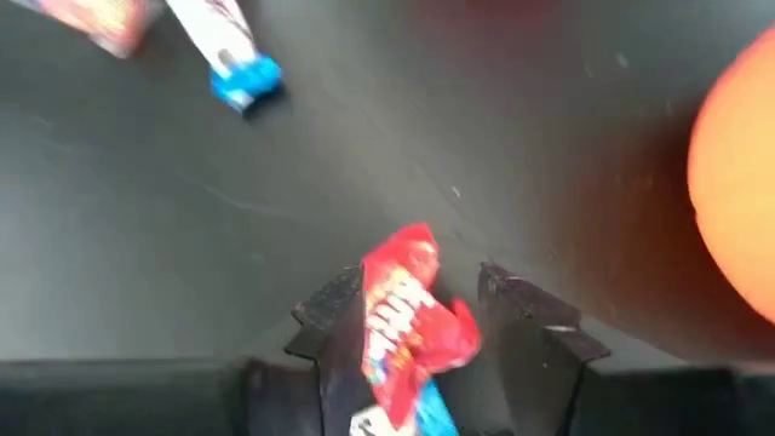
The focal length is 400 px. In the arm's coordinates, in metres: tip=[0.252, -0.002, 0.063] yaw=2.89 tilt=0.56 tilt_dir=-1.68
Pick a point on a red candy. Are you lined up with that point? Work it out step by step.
Red candy: pixel (420, 343)
Spot straight below the gripper: (423, 286)
Gap right in the image ~ -0.002 m
Gap up in the image ~ -0.021 m
Image right, in the arm's axes = (cos(yaw), sin(yaw)) = (cos(2.89), sin(2.89)) = (-0.969, 0.249)
Image up, in the arm's axes = (-sin(yaw), cos(yaw)) = (-0.249, -0.969)
Move = gap right * image right + gap up * image up = -0.002 * (-0.969, 0.249) + (-0.021) * (-0.249, -0.969) = (0.007, 0.020) m
Target = tip + move = (0.252, -0.002) + (0.007, 0.020) = (0.259, 0.018) m
Length of the move = sqrt(0.007**2 + 0.020**2) = 0.021 m
Lined up (within 0.02 m)? 0.021 >= 0.02, so no
